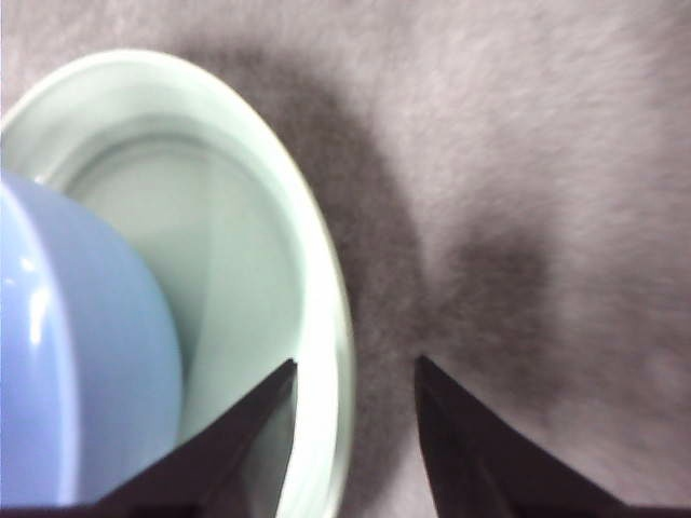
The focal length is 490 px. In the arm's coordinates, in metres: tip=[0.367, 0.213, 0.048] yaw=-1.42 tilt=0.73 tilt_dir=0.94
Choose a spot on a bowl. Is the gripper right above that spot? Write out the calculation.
Bowl: at (92, 377)
Where the gripper would land: (357, 374)
Gap right in the image ≈ -0.049 m
Gap up in the image ≈ 0.000 m
Image right, in the arm's axes = (cos(yaw), sin(yaw)) = (cos(-1.42), sin(-1.42)) = (0.150, -0.989)
Image up, in the arm's axes = (-sin(yaw), cos(yaw)) = (0.989, 0.150)
Move = gap right × image right + gap up × image up = -0.049 × (0.150, -0.989) + 0.000 × (0.989, 0.150) = (-0.007, 0.048) m
Target = tip + move = (0.367, 0.213) + (-0.007, 0.048) = (0.360, 0.261) m
Length of the move = √((-0.007)² + 0.048²) = 0.049 m
Lined up (within 0.02 m)? 0.049 ≥ 0.02, so no
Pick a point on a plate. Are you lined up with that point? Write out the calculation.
Plate: at (133, 132)
Where the gripper would land: (357, 374)
Gap right in the image ≈ -0.084 m
Gap up in the image ≈ 0.077 m
Image right, in the arm's axes = (cos(yaw), sin(yaw)) = (cos(-1.42), sin(-1.42)) = (0.150, -0.989)
Image up, in the arm's axes = (-sin(yaw), cos(yaw)) = (0.989, 0.150)
Move = gap right × image right + gap up × image up = -0.084 × (0.150, -0.989) + 0.077 × (0.989, 0.150) = (0.064, 0.095) m
Target = tip + move = (0.367, 0.213) + (0.064, 0.095) = (0.431, 0.308) m
Length of the move = √(0.064² + 0.095²) = 0.115 m
Lined up (within 0.02 m)? 0.115 ≥ 0.02, so no
